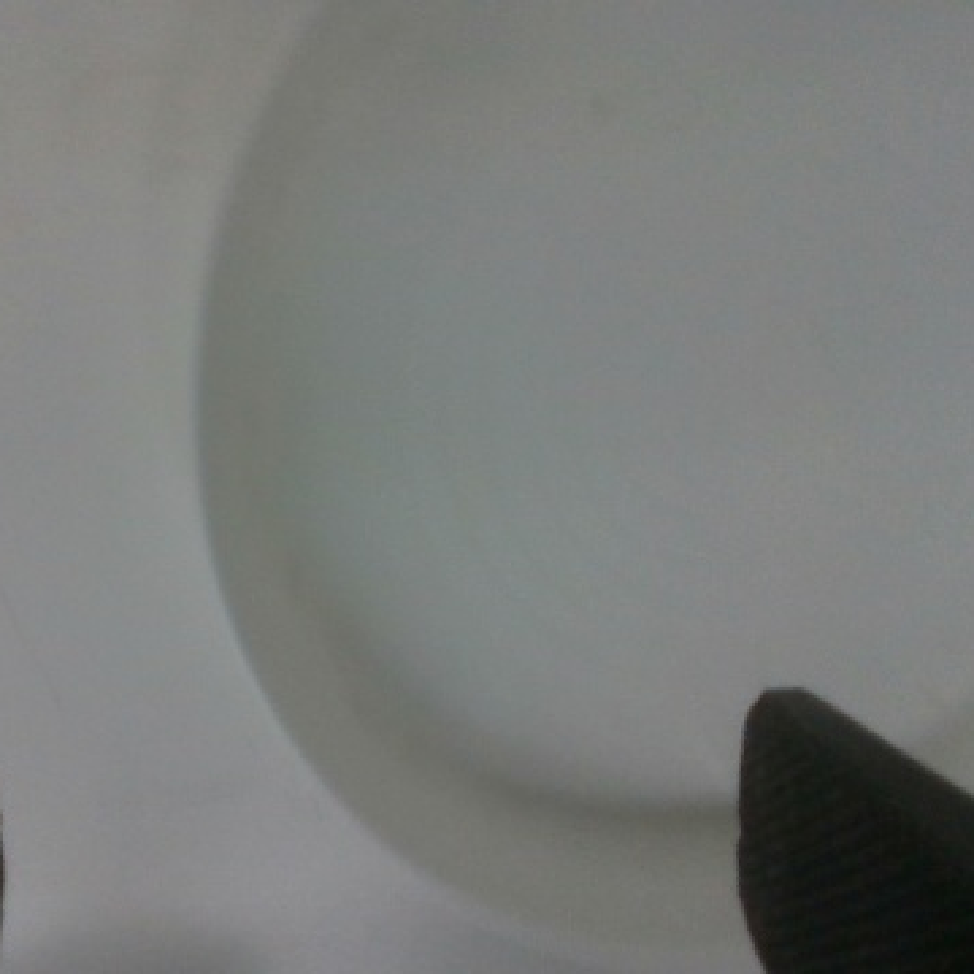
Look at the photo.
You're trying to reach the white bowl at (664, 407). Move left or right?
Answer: Right
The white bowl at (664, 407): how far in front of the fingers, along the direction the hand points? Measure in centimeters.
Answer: 8.2cm
